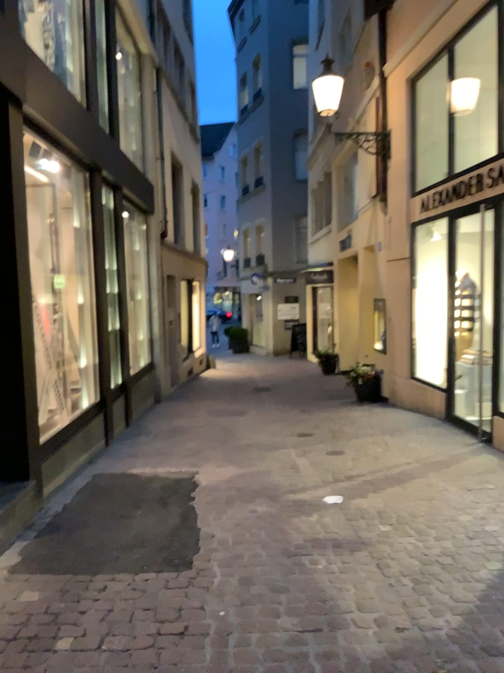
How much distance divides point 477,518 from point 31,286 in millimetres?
3449

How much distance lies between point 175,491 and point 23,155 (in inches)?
106

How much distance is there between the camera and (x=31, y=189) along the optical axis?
13.3 feet

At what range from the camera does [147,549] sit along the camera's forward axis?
3.38 meters

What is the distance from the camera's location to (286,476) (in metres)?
4.82

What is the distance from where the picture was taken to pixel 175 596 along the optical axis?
2785mm

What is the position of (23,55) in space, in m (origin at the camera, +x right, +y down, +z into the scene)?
(-1.47, -1.77, 3.65)

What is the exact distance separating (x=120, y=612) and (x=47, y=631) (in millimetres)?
329

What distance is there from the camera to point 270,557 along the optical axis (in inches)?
127

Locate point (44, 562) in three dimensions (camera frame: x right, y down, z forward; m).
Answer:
(-1.17, 1.32, 3.19)

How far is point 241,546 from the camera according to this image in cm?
337

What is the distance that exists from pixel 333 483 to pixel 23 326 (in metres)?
2.67

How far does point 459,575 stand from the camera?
297 centimetres

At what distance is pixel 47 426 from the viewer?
14.7ft

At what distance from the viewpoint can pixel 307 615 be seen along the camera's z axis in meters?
2.61

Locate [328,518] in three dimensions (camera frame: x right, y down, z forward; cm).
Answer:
(53, 128, 385)
